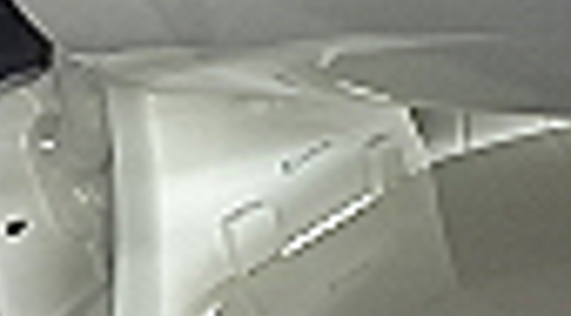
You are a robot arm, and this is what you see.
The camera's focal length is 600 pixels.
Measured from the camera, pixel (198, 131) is 362 millimeters away.
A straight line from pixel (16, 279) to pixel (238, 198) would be 408 millimeters long.
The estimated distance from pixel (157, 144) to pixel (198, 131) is 25 millimeters.
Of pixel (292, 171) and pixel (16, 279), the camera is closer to pixel (292, 171).
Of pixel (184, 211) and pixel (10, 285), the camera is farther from pixel (10, 285).
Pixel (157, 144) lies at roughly 353 millimeters from the camera.
